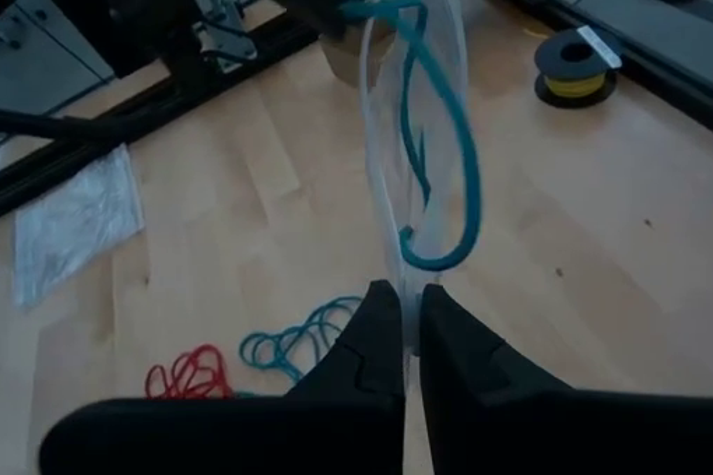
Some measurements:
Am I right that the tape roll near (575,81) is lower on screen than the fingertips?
No.
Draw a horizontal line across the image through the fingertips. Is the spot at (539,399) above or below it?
In the image, the spot at (539,399) is below the fingertips.
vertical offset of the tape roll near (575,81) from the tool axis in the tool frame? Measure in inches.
The TCP, moving up or down in the gripper's own frame to center on the tape roll near (575,81), needs to go 1.5 in up.
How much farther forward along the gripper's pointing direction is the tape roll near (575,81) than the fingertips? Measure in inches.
The approach depth from the fingertips to the tape roll near (575,81) is about 11.8 in.
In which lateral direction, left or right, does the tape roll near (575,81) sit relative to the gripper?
Measured against the claw, the tape roll near (575,81) lies right.
